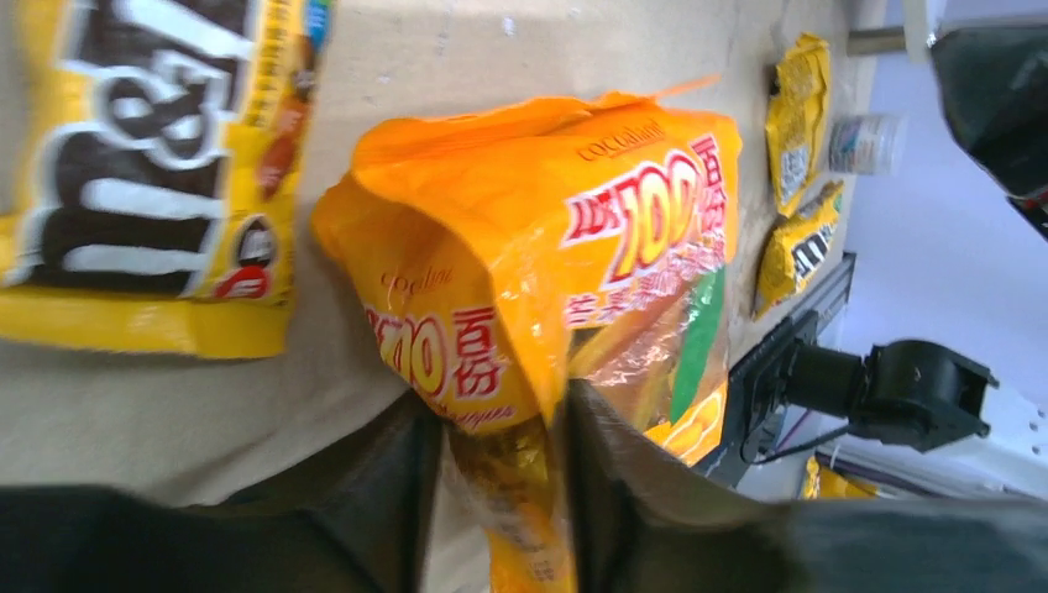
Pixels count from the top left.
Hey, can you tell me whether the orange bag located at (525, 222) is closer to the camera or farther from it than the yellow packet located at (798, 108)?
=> Closer
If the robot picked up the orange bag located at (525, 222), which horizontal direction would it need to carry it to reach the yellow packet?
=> Right
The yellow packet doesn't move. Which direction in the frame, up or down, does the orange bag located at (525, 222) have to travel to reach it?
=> Up
